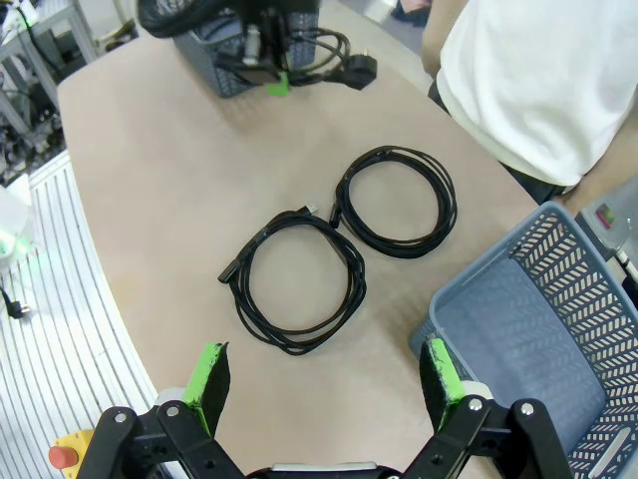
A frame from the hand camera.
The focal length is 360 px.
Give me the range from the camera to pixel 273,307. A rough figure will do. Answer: 43 cm
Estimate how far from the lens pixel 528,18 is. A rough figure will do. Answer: 36 cm
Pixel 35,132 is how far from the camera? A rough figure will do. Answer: 153 cm
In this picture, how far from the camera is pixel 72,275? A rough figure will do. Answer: 59 cm
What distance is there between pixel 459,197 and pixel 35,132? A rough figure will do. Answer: 217 cm
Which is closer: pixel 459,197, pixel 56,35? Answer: pixel 459,197
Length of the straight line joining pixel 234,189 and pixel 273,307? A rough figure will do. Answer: 18 cm
